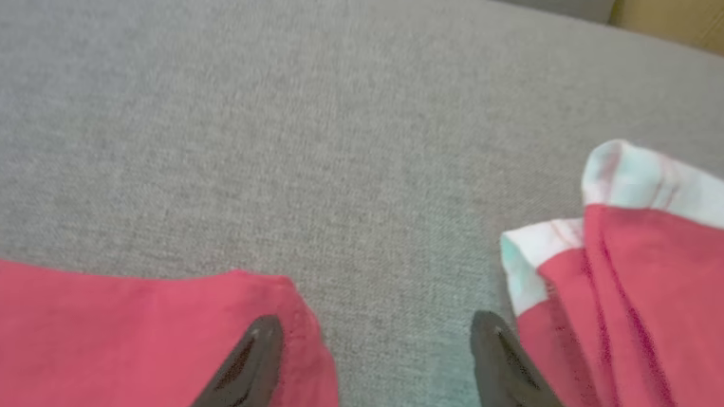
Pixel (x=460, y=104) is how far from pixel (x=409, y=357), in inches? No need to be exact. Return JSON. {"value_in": 4}
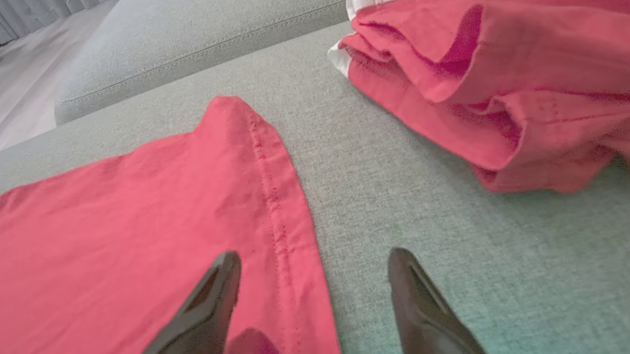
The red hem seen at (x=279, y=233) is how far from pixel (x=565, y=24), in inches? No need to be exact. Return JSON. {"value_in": 5}
